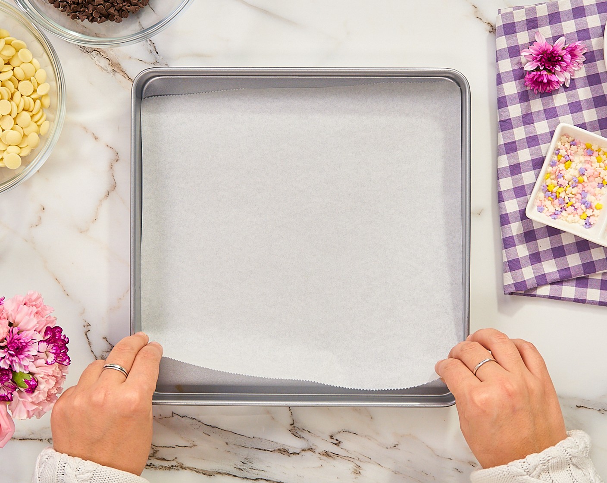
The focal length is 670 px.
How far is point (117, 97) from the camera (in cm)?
57.6
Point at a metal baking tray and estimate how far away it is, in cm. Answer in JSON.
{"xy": [261, 388], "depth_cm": 56.1}
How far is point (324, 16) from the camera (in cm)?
57.4
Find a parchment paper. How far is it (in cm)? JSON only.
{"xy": [306, 232], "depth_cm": 56.1}
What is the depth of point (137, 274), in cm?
54.9
